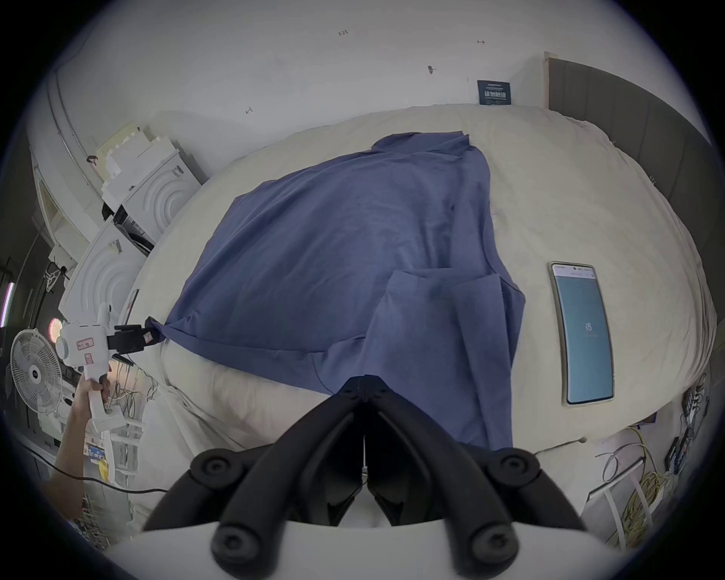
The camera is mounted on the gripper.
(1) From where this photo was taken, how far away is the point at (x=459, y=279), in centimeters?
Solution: 19.9 cm
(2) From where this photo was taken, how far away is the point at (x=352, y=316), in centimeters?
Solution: 23.3 cm
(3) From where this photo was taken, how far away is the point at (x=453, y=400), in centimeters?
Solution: 14.8 cm
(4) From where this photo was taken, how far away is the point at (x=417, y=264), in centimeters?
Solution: 24.3 cm
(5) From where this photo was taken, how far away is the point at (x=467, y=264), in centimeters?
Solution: 21.1 cm
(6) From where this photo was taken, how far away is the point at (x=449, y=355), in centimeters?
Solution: 16.6 cm
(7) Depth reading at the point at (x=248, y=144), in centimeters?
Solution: 100.5 cm
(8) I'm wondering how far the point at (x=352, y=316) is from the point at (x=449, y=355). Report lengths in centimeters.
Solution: 11.1 cm
